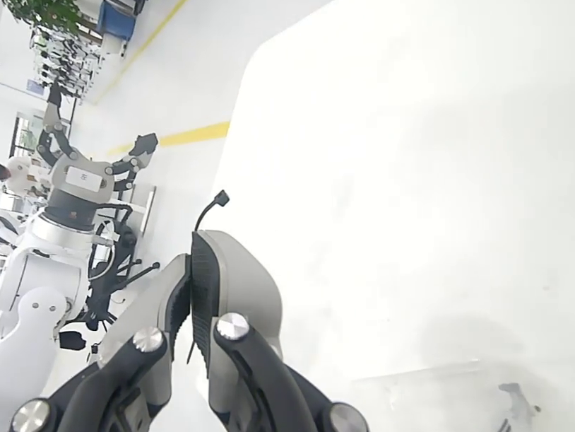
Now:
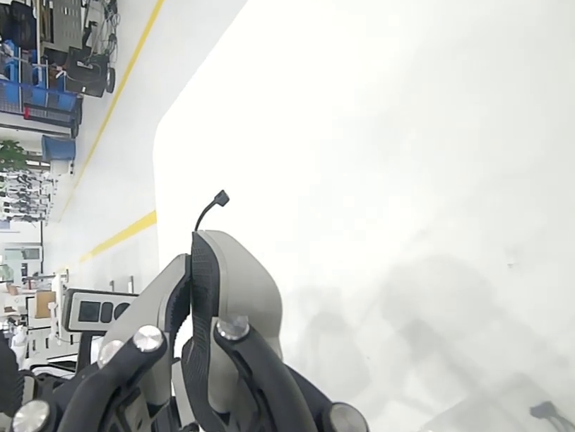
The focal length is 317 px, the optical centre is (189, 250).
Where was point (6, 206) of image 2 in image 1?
[44, 68]
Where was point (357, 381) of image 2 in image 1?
[370, 332]
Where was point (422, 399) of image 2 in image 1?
[418, 357]
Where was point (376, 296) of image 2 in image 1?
[419, 277]
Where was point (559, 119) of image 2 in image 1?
out of view
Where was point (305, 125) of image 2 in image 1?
[425, 110]
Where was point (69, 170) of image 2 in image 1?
[120, 51]
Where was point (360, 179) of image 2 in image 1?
[454, 180]
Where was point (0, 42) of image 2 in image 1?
out of view
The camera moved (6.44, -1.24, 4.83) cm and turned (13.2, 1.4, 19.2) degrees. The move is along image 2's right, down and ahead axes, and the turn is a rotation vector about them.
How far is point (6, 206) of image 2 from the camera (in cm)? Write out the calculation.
In image 1: (44, 68)
Lens distortion: small
Without the rotation = (44, 68) rotated by (-13.2, -1.4, -19.2) degrees = (10, 205)
Shift in x = 10 - 6 = 4 px, too small to triangulate
Depth by eye ~ 601.6 cm
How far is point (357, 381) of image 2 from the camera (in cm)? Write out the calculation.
In image 1: (370, 332)
Lens distortion: small
Without the rotation = (370, 332) rotated by (-13.2, -1.4, -19.2) degrees = (402, 344)
Shift in x = 402 - 357 = 45 px
Pixels from centre = 402 - 189 = 213 px
Depth = (focal length * move right - pixels from centre * move ahead) / shift = (317 * 6.44 - 213 * 4.83) / 45 = (2041.48 - 1028.79) / 45 = 1012.69 / 45 = 22.5 cm
